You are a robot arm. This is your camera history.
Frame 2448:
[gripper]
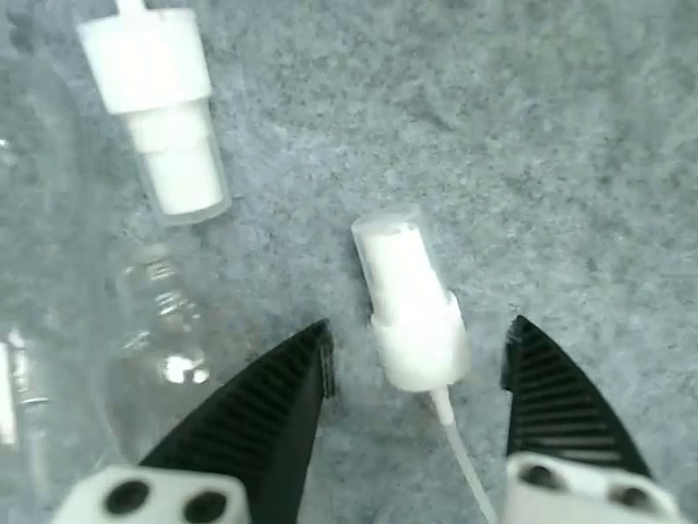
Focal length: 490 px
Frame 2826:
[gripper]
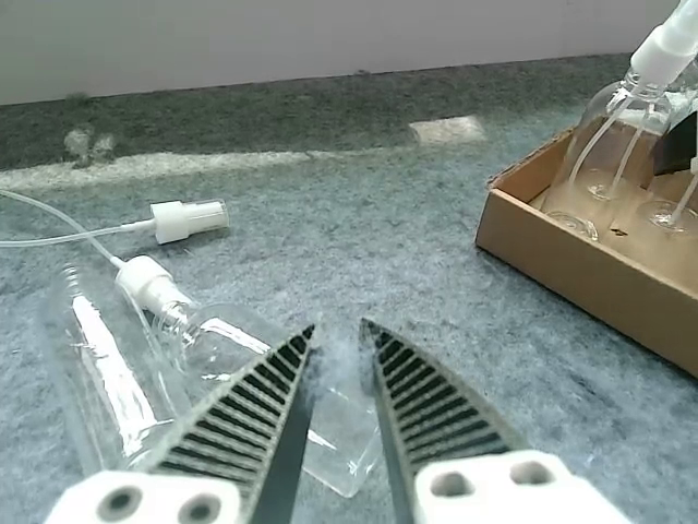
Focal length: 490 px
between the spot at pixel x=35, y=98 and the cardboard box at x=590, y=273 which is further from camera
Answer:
The spot at pixel x=35, y=98.
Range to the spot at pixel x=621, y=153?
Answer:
~27.1 centimeters.
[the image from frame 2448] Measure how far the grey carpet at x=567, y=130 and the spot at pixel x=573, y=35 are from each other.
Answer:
~2.1 centimeters.
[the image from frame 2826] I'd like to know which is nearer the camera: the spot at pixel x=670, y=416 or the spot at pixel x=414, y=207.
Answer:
The spot at pixel x=670, y=416.
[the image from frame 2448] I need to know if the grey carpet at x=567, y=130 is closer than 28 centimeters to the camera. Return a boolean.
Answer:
True
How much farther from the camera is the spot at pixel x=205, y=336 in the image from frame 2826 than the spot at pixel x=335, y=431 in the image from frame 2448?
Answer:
9.1 centimeters.
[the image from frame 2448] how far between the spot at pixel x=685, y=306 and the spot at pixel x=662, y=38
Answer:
~7.2 centimeters.
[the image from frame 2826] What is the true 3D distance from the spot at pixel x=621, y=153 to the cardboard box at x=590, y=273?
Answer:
~7.2 centimeters.
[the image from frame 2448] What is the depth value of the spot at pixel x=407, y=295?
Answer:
~11.4 centimeters.
